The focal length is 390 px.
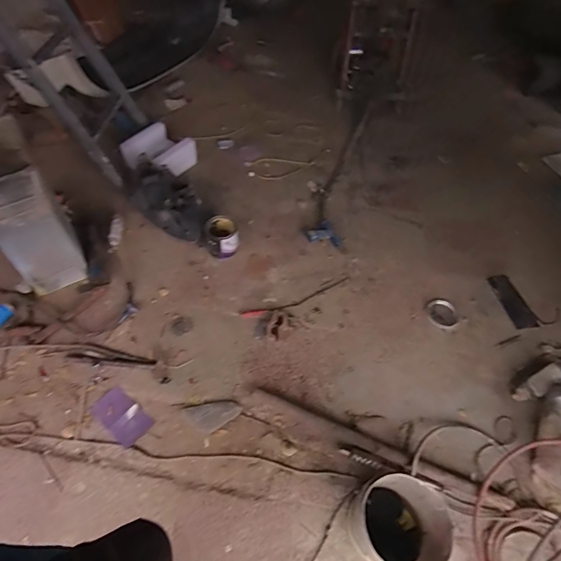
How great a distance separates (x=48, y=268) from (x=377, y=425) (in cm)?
150.6

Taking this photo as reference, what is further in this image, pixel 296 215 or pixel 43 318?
pixel 296 215

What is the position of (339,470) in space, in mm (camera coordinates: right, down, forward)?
(202, 670, 1387)

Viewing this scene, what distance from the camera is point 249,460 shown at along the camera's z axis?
140.0 cm

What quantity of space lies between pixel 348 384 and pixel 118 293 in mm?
1081

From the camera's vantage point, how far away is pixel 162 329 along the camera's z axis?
1657 millimetres

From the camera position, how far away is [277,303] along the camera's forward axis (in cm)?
176.8

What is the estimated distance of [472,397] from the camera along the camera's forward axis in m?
1.599

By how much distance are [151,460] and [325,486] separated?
62.4 cm

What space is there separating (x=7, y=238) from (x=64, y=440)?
2.646 feet

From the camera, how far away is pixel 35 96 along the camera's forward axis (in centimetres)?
222.8

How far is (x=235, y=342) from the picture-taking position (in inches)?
64.98

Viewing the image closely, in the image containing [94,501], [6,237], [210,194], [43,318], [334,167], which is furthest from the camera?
[334,167]

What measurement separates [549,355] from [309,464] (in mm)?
1100

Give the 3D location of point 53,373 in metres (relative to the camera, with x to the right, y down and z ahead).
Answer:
(-0.935, 0.382, 1.529)

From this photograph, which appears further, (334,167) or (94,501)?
(334,167)

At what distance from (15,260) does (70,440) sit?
763mm

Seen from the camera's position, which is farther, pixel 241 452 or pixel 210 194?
pixel 210 194

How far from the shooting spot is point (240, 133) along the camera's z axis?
7.828 feet

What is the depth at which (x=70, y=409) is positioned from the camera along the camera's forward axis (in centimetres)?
146.1

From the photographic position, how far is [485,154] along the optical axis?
240.2cm

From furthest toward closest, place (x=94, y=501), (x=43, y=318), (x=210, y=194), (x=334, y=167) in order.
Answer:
1. (x=334, y=167)
2. (x=210, y=194)
3. (x=43, y=318)
4. (x=94, y=501)

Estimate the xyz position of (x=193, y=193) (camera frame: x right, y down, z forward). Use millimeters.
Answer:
(-426, -422, 1877)
